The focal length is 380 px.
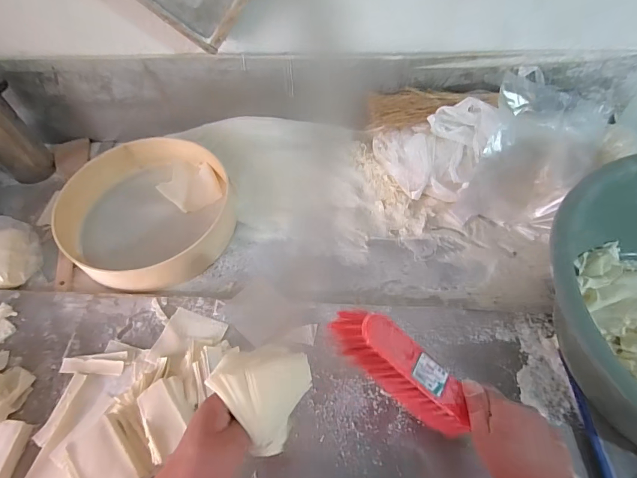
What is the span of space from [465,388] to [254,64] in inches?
24.80

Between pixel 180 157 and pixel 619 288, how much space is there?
0.807 meters

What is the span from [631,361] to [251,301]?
54.6 centimetres

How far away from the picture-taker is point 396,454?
48.3 centimetres

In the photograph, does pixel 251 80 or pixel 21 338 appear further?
pixel 251 80

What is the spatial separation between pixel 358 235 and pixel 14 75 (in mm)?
727

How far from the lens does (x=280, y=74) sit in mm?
715

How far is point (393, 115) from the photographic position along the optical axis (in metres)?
0.713

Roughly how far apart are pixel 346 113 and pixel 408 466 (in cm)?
59.8

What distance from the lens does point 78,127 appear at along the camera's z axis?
2.759ft

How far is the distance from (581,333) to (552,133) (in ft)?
1.446

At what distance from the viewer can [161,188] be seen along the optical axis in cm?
73.9

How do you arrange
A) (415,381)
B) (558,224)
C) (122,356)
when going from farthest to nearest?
(122,356) → (558,224) → (415,381)

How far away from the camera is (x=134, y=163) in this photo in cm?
75.5

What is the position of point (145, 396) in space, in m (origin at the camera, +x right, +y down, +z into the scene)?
(-0.230, 0.208, 0.499)

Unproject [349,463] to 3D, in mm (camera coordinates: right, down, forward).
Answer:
(39, 285, 478)

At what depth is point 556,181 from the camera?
701 millimetres

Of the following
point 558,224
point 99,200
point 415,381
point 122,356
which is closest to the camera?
point 415,381

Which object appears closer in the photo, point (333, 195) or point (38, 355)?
point (38, 355)

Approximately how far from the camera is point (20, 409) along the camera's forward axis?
519 millimetres

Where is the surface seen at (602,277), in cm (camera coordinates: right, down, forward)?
(44.2, 6.0, 58.6)

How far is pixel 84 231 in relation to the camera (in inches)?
26.78

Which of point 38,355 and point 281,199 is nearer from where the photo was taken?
point 38,355
